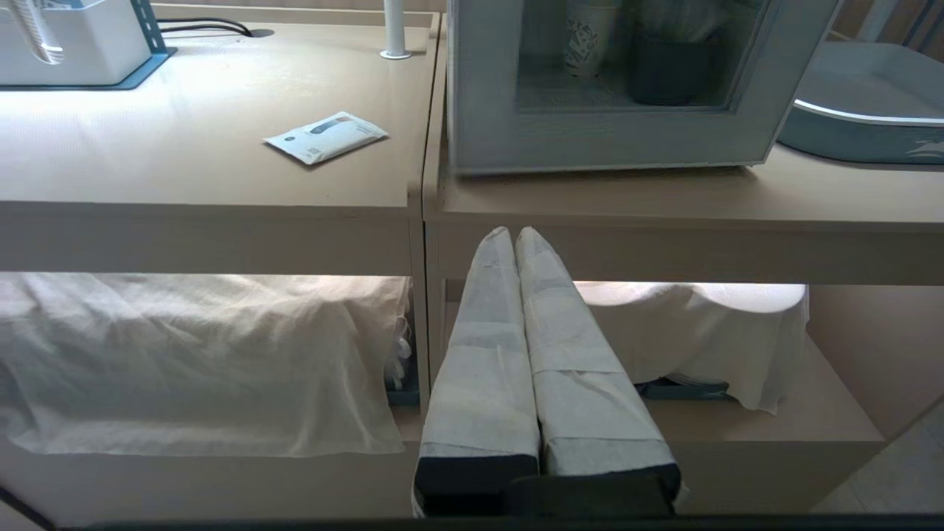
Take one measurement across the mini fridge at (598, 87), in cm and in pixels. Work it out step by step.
Physical span ≈ 37.4 cm
Edges: (449, 87), (796, 87)
Apparent span = 796 − 449 = 347 px
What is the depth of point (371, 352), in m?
0.820
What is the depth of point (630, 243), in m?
0.541
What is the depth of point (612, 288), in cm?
79.8
